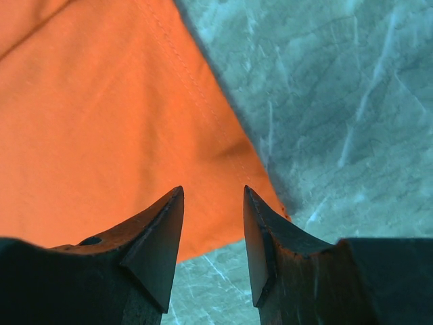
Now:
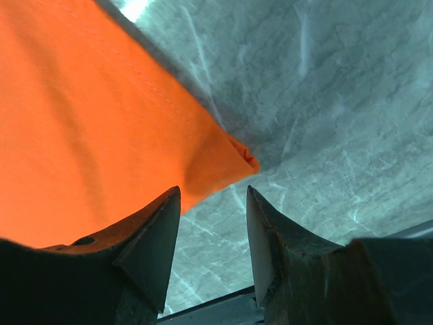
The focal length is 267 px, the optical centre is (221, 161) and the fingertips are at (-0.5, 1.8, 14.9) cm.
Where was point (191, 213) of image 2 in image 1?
[213, 254]
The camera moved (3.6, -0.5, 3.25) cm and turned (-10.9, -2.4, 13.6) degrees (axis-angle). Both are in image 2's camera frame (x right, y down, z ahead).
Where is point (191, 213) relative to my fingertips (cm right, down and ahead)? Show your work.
Same point in image 1: (213, 254)
Lens distortion: small
With the camera's turn undone = (213, 254) rotated by (10.9, 2.4, -13.6) degrees = (239, 199)
Parallax in x = 239 − 191 = 48 px
Pixels from centre = 239 − 221 = 18 px
Depth = (focal length × move right − pixels from centre × move ahead) ÷ parallax = (267 × 3.6 − 18 × 3.25) ÷ 48 = (961.2 − 58.5) ÷ 48 = 902.7 ÷ 48 = 18.8 cm
Right of the camera = (x − centre x) × depth ÷ focal length = (191 − 221) × 18.8 ÷ 267 = -2.1 cm
Down from the camera = (y − centre y) × depth ÷ focal length = (213 − 161) × 18.8 ÷ 267 = 3.7 cm
From the fingertips = (right, down, depth) − fingertips = (-2.1, 3.7, 18.8) − (-0.5, 1.8, 14.9) = (-1.6, 1.9, 3.9) cm
Between the fingers? no
